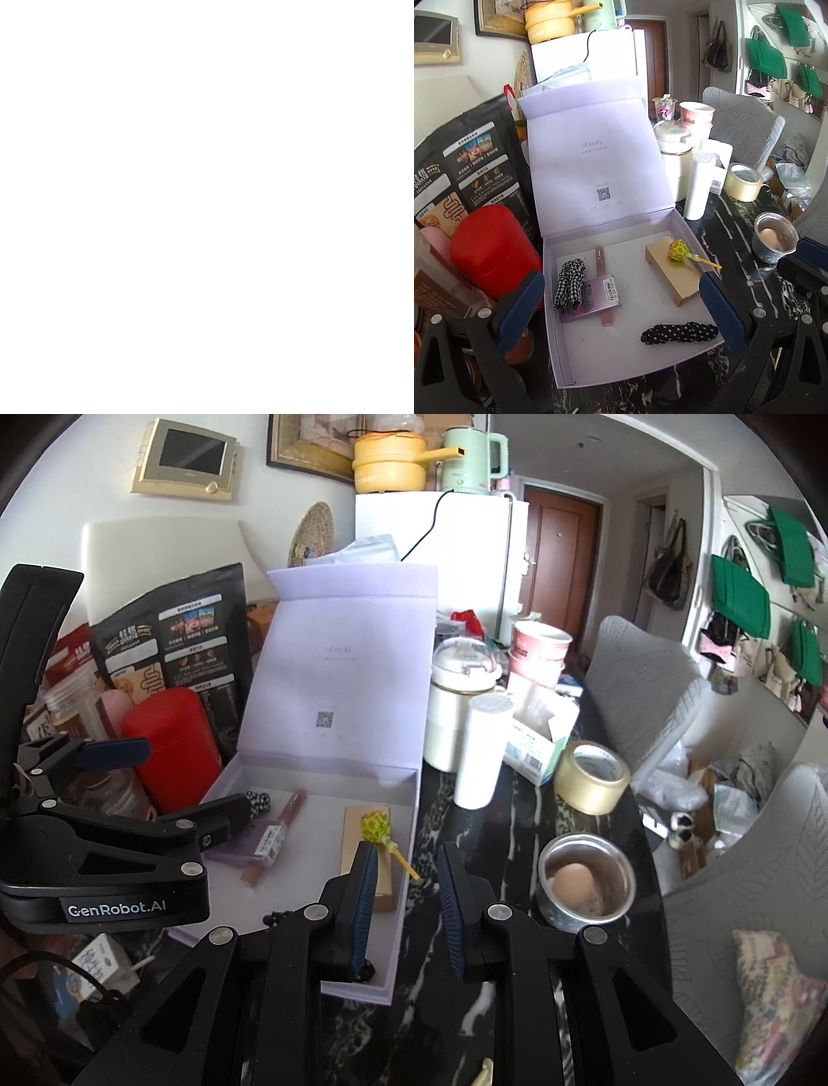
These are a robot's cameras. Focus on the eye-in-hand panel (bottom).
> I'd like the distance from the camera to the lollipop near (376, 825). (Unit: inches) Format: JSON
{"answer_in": 10.4}
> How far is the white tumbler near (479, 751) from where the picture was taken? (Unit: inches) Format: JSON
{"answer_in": 12.6}
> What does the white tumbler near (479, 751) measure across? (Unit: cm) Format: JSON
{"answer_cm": 4.6}
